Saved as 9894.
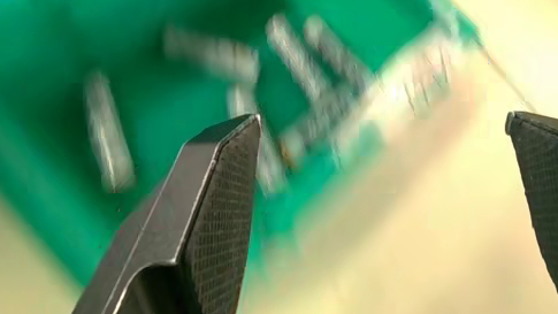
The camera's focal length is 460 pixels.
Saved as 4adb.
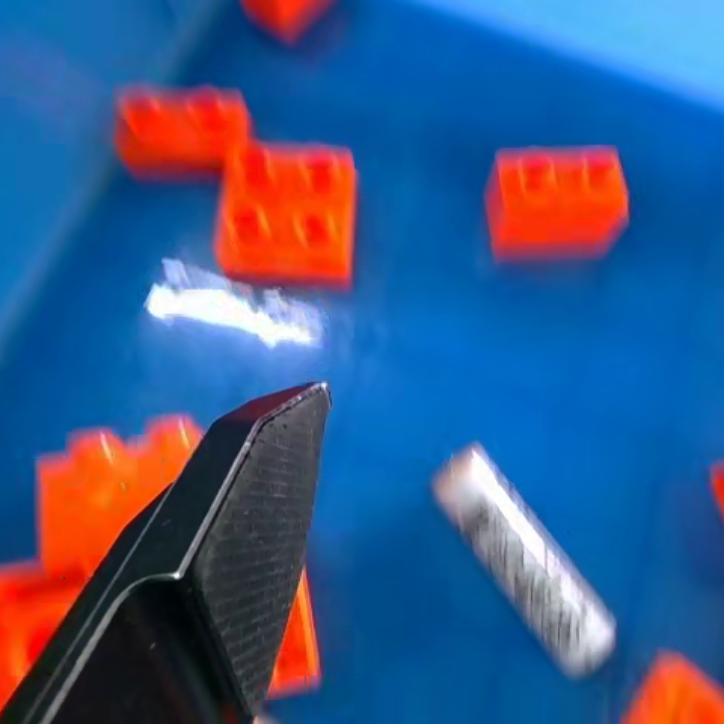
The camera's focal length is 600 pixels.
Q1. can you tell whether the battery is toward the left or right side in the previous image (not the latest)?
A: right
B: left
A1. B: left

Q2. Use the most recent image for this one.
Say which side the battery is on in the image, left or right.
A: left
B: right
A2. B: right

